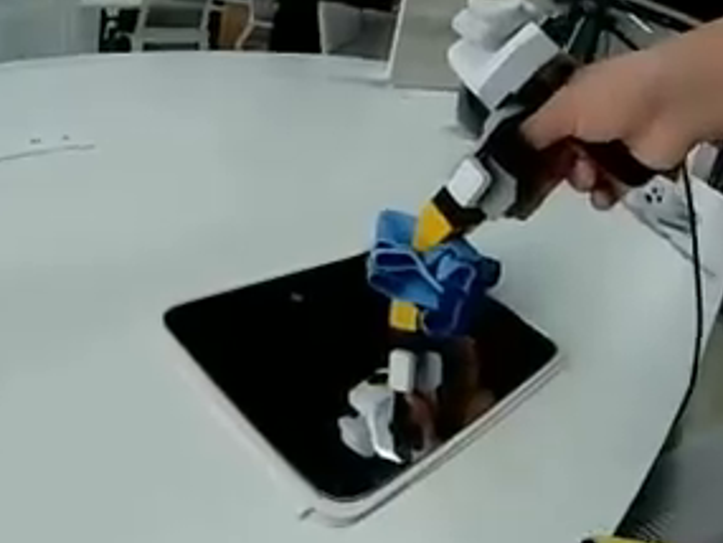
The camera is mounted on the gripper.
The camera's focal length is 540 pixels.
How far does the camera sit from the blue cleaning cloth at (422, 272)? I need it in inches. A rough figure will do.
The camera is 15 inches from the blue cleaning cloth at (422, 272).

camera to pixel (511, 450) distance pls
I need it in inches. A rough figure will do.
Maybe 11 inches.

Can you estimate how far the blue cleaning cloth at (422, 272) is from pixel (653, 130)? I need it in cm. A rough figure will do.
Somewhere around 19 centimetres.

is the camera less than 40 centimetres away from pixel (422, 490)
Yes

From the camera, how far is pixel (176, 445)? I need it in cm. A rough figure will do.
24 centimetres.

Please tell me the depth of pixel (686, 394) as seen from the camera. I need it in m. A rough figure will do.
Around 0.39 metres.

